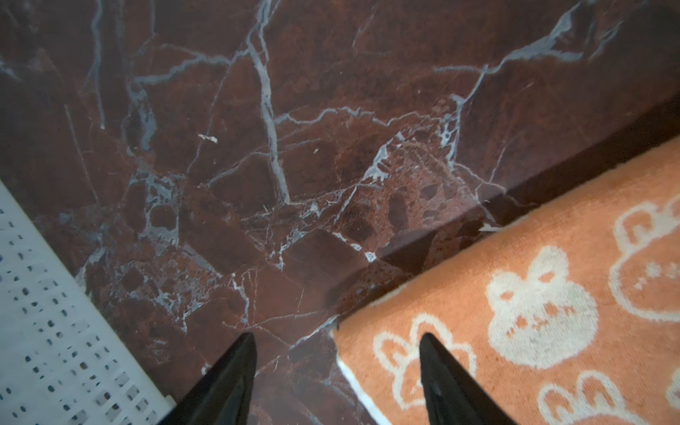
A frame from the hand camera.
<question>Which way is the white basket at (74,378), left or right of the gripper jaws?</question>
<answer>Left</answer>
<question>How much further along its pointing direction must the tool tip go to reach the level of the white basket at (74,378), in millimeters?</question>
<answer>Around 23 millimeters</answer>
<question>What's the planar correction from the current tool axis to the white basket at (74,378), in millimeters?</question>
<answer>151 millimeters to the left, 54 millimeters down</answer>
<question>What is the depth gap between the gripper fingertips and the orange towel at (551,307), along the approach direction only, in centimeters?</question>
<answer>Around 2.3 centimeters</answer>
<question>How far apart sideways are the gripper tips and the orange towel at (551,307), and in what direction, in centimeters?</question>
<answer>10.6 centimeters to the right</answer>
